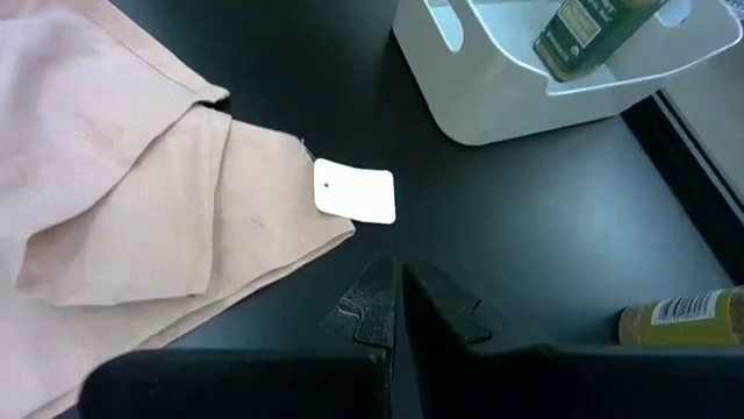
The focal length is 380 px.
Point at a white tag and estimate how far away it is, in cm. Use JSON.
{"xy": [355, 191], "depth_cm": 21.9}
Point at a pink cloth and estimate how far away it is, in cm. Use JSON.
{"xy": [158, 210], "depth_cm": 18.2}
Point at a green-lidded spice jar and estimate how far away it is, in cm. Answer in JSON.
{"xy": [589, 27], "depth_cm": 25.7}
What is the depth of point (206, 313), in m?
0.177
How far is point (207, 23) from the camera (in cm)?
24.7
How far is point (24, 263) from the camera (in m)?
0.142
